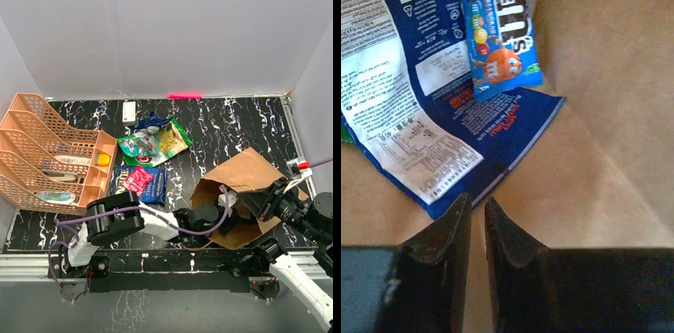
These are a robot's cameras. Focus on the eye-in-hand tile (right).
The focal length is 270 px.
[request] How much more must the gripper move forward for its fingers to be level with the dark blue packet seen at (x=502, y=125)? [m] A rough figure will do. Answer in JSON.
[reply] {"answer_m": 0.09}
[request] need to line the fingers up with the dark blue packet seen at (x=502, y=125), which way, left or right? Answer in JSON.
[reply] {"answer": "right"}
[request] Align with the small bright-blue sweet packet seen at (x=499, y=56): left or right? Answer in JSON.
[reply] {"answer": "right"}
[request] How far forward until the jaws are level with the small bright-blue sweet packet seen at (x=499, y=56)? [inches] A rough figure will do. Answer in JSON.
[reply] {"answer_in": 5}
